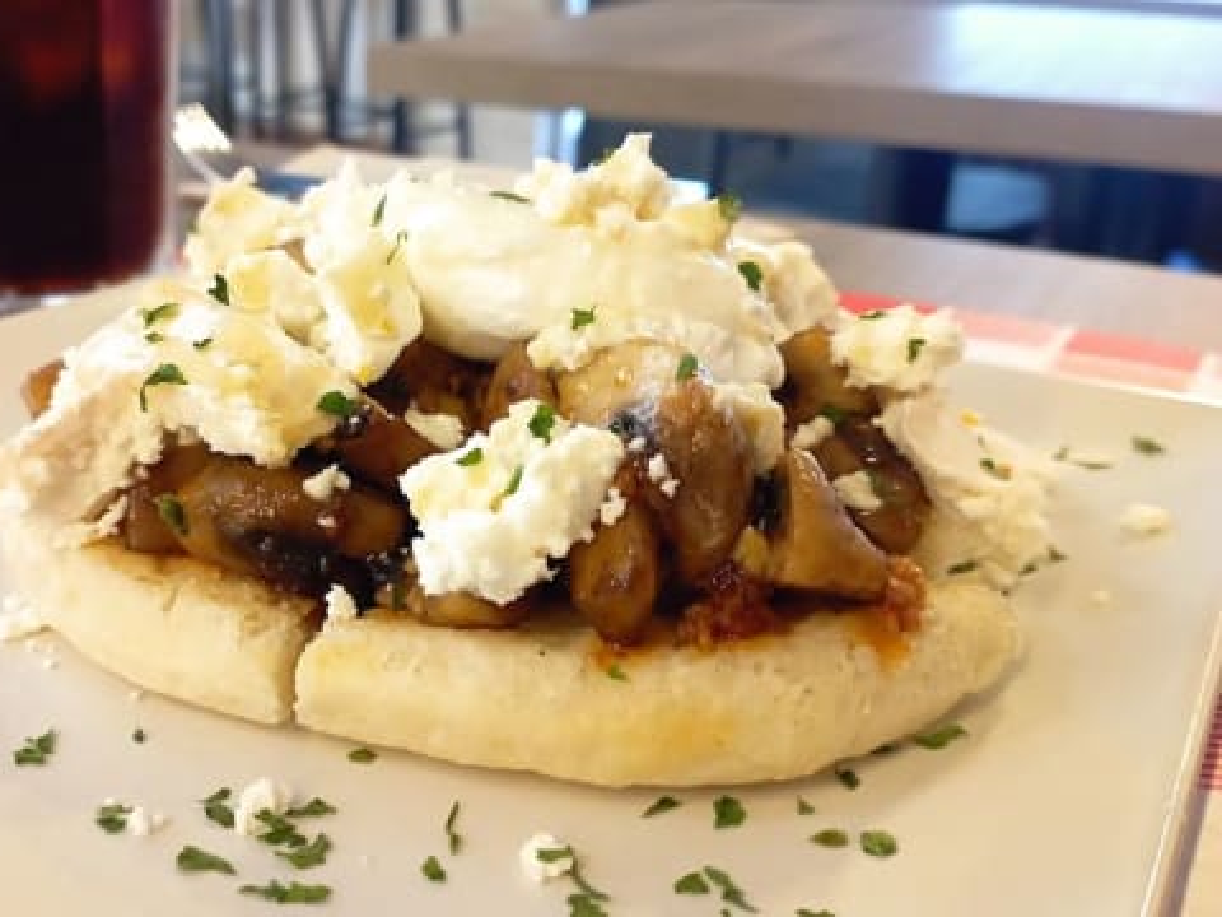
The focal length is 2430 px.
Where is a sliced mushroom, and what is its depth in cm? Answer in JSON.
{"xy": [283, 526], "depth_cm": 34.7}
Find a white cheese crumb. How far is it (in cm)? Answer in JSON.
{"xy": [507, 503], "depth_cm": 31.9}
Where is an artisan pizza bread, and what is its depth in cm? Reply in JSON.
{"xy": [512, 673], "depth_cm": 33.5}
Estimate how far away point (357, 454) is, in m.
0.348
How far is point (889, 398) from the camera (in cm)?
37.0
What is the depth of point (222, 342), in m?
0.347
